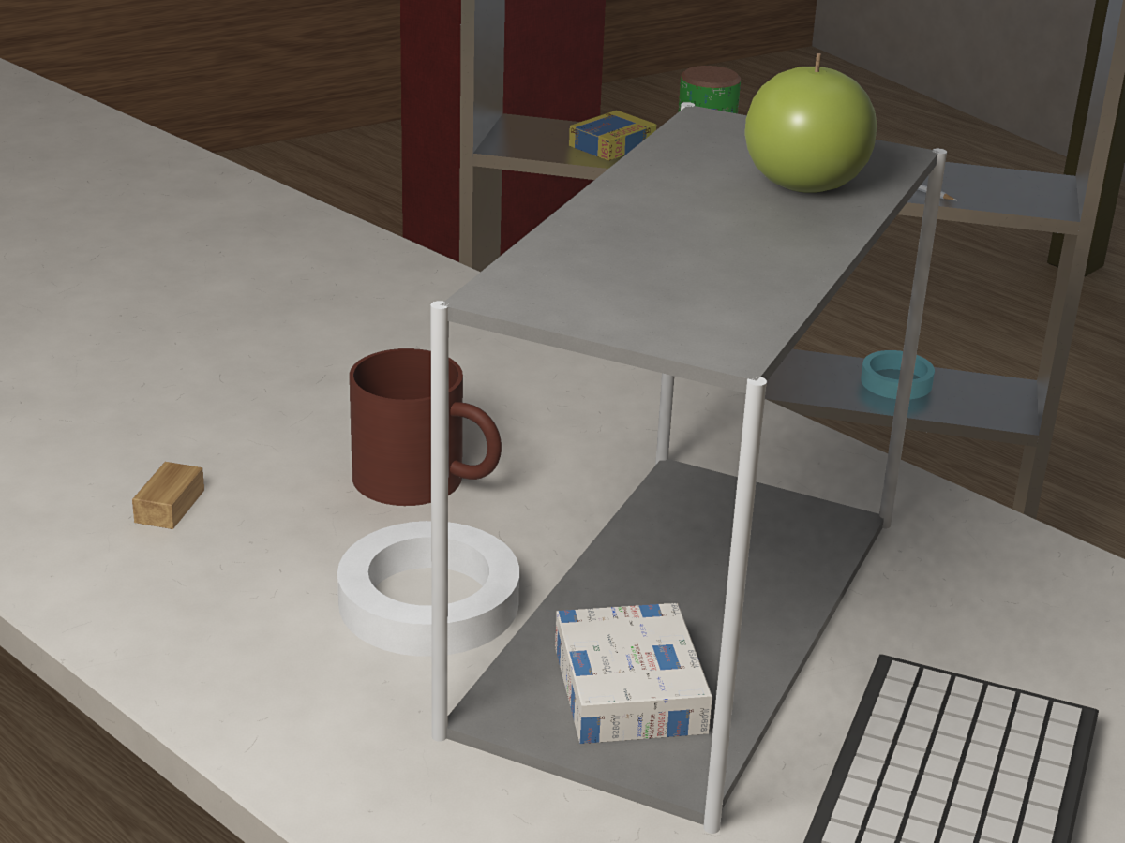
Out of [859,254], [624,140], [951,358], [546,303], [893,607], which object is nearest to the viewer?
[546,303]

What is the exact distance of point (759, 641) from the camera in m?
1.085

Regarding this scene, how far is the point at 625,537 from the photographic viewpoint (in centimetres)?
118.1

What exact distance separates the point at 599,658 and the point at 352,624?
0.547ft

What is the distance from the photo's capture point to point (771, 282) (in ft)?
2.986

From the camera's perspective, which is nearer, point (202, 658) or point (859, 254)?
point (859, 254)

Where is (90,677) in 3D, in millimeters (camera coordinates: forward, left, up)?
(1044, 278, -151)

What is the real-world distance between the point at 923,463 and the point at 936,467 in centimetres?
2.1

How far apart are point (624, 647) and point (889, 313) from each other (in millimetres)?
2317

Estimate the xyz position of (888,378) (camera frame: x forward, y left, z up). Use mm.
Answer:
(2311, -425, 56)

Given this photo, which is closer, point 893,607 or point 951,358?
point 893,607

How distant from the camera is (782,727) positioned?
1026 millimetres

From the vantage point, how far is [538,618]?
1097 millimetres

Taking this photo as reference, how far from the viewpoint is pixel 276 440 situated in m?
1.290

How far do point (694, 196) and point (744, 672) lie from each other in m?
0.285

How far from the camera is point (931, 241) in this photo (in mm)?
1110

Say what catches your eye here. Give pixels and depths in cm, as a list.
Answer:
- mug [406,428]: 118.9 cm
- box [631,673]: 100.6 cm

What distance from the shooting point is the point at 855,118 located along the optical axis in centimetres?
98.0
